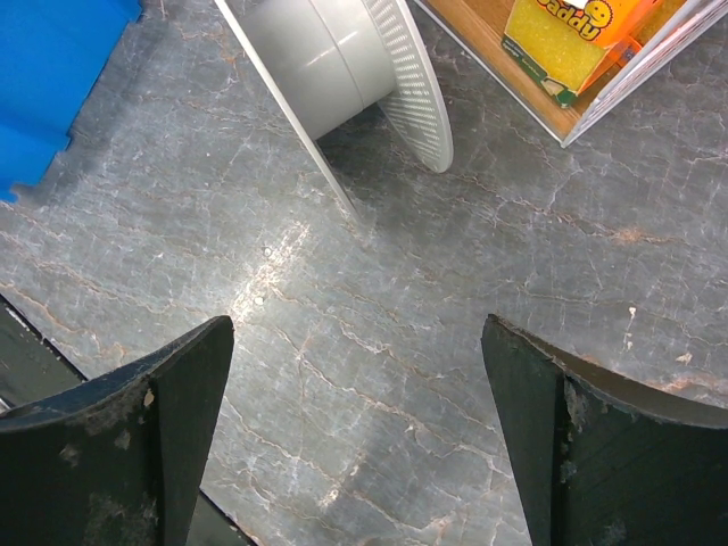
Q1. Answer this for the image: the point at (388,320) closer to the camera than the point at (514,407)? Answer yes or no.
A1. No.

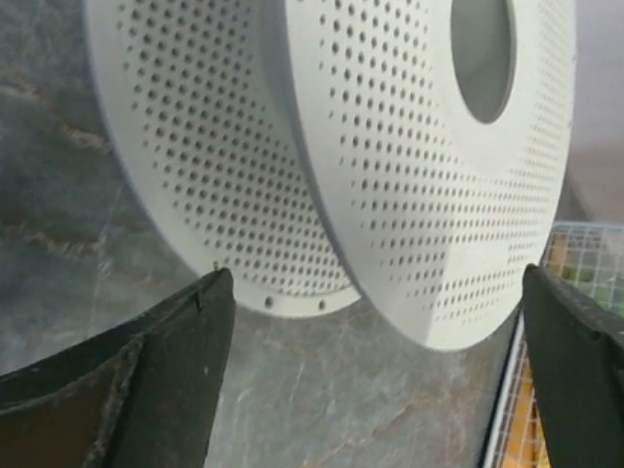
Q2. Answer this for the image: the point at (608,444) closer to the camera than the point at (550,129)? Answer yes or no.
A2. Yes.

